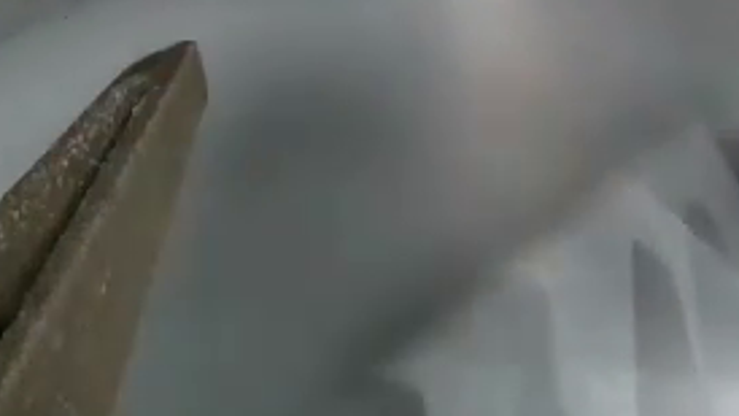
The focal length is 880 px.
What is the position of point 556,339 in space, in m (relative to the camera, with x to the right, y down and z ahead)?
(0.043, 0.029, 0.196)

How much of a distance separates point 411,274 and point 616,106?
0.07m

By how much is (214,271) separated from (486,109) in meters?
0.08

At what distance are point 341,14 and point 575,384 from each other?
0.13 meters

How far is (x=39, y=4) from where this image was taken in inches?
10.82

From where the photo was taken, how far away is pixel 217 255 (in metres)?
0.22

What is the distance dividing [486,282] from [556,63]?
0.07m

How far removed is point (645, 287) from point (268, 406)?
89mm

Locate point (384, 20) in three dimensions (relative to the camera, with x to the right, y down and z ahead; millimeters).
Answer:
(5, -55, 253)

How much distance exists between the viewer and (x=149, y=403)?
20.5 cm

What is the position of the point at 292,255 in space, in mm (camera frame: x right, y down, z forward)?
(-18, 11, 218)

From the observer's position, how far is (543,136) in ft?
0.74

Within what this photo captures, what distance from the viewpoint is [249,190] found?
0.755 feet

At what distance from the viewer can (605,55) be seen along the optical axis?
0.24 metres

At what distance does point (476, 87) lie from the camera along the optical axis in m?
0.24

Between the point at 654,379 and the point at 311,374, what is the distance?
0.249ft

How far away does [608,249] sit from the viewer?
205 mm

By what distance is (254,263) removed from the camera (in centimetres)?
21.9
